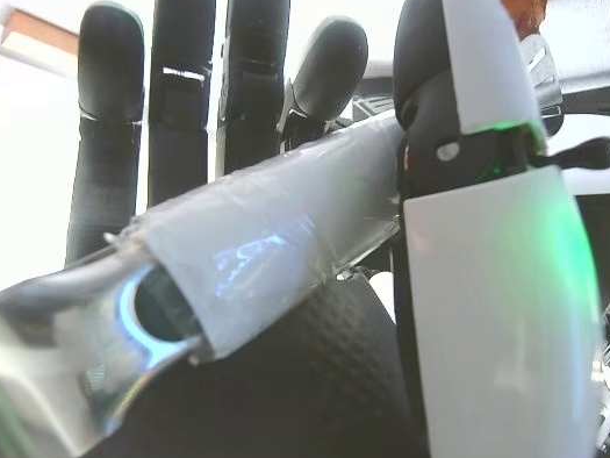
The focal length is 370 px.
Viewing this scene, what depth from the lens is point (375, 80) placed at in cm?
26.8

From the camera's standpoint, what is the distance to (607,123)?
12.20 inches

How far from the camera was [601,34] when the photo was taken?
0.196m

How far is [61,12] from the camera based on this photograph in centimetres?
21.1

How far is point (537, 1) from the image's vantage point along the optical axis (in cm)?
17.0

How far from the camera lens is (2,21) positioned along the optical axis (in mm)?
219

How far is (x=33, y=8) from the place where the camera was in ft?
0.679
